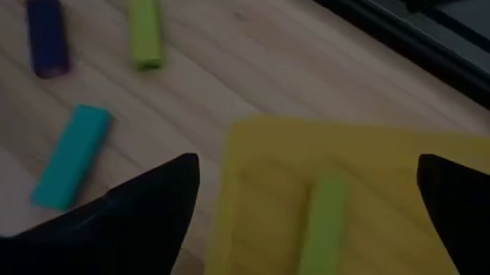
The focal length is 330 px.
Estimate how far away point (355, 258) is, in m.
0.220
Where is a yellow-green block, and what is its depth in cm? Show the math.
Position in the image: (322, 229)
Edges: (305, 227), (343, 234)
Apparent span = √((343 − 305)² + (234 − 227)²) = 39 px
True span ≈ 2.6 cm
Distance from the camera = focal length × true span / apparent span = 330 × 2.6 / 39 = 22.0 cm
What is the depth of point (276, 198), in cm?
24.5
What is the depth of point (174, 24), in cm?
30.0
